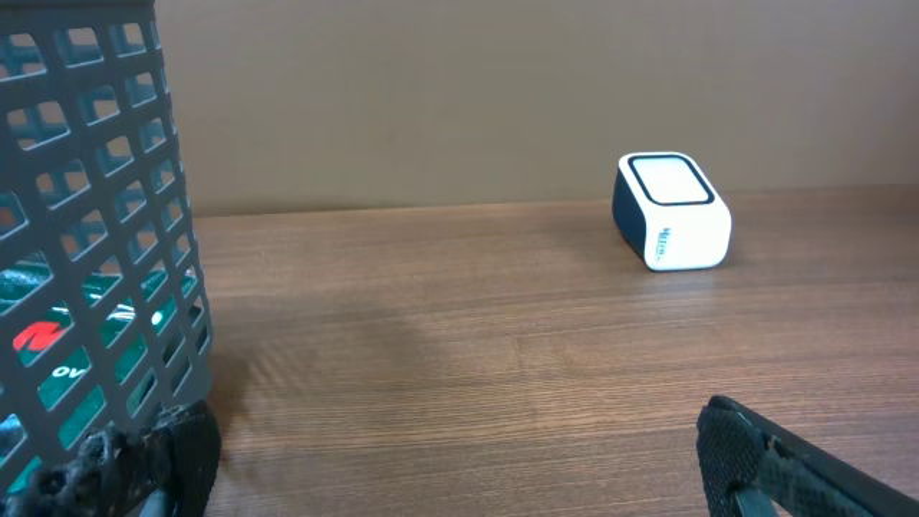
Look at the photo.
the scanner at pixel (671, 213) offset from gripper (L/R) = right by 0.204 m
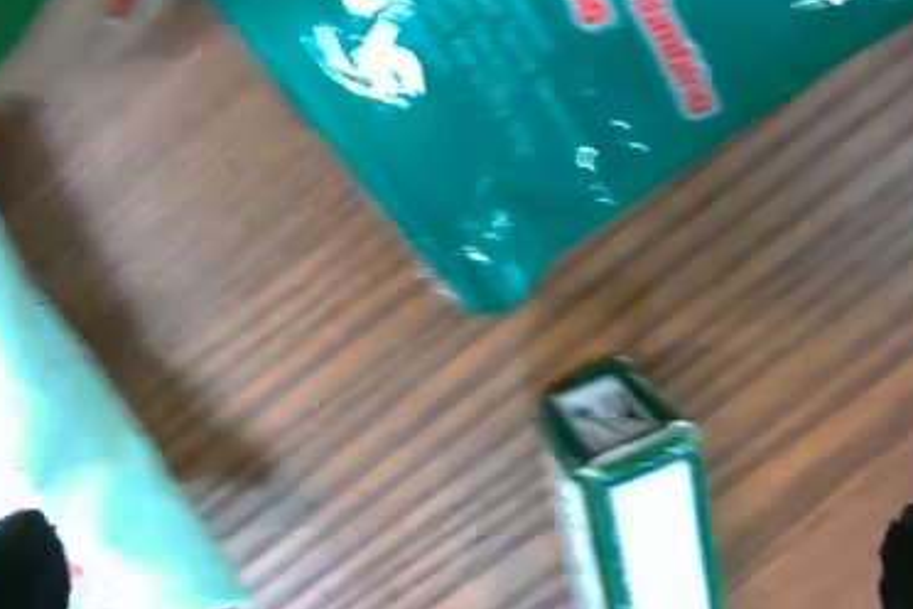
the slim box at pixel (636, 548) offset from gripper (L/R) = right by 0.034 m
